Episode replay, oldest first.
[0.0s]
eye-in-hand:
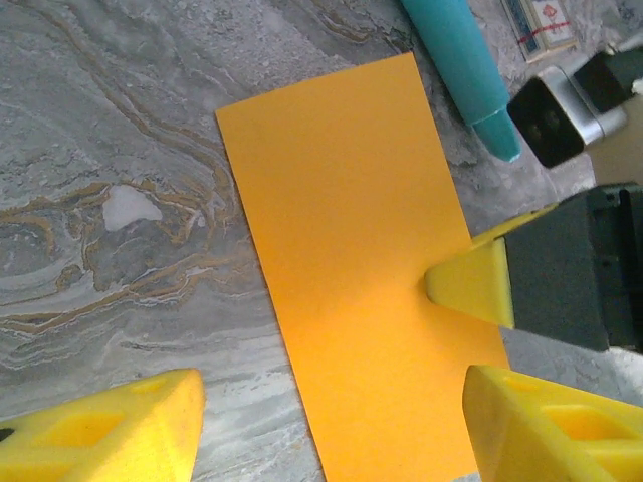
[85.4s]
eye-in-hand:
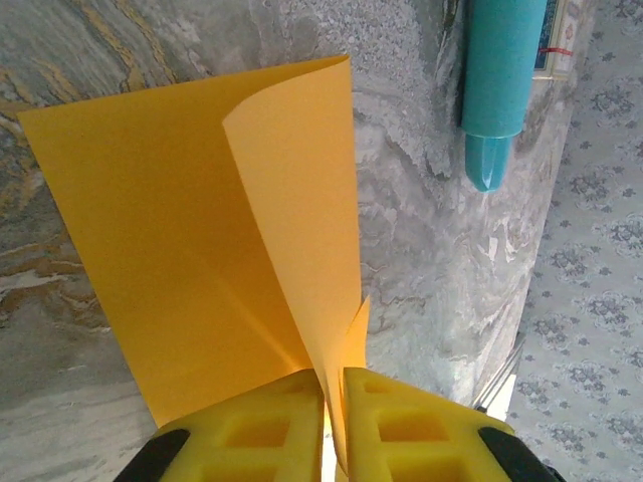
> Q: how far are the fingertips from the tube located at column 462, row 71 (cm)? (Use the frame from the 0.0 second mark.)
23.2 centimeters
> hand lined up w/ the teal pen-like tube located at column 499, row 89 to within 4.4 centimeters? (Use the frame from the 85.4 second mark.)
no
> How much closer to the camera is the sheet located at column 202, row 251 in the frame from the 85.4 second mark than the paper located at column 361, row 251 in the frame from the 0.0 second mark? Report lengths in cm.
7.9 centimeters
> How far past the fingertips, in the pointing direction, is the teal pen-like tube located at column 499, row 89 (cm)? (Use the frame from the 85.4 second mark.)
14.3 centimeters
